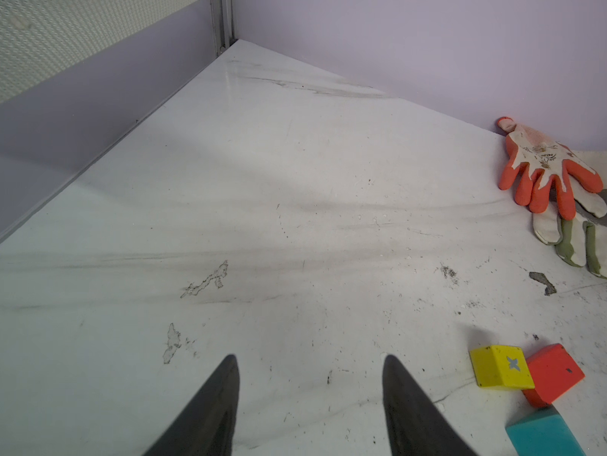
As viewed by the camera, the teal block located at 541,436 sits, relative to the gripper fingers, on the right.
With the camera unmoved, the horizontal direction the red block located at 556,372 must move in to be centred is left.
The sideways direction that takes the gripper toward the yellow cube located at 498,361 is right.
The yellow cube located at 498,361 is the target; the vertical direction the teal block located at 541,436 needs to travel in the image is up.
